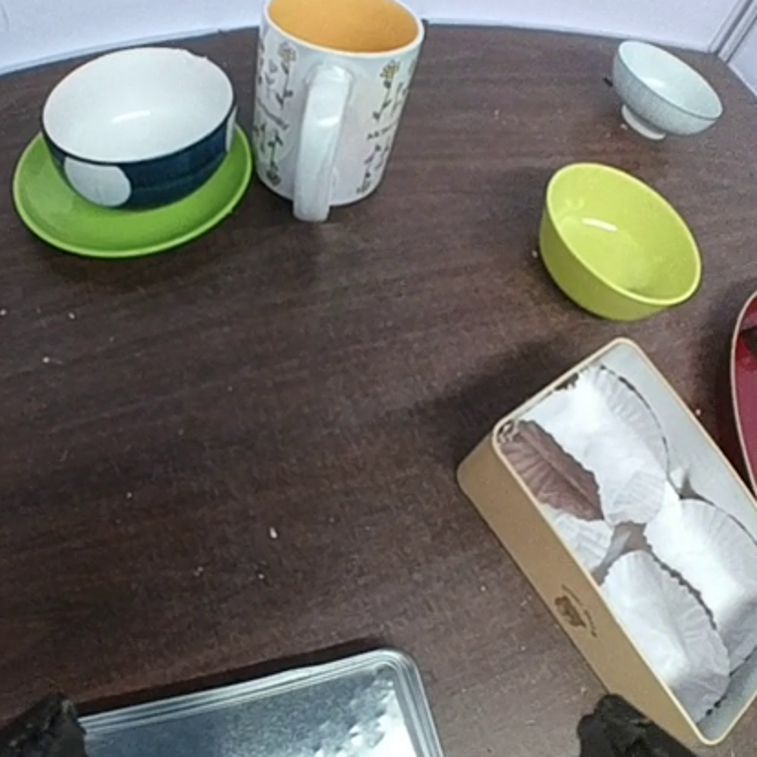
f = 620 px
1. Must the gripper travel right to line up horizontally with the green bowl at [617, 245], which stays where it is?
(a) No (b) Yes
b
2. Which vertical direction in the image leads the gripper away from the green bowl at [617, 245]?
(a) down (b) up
a
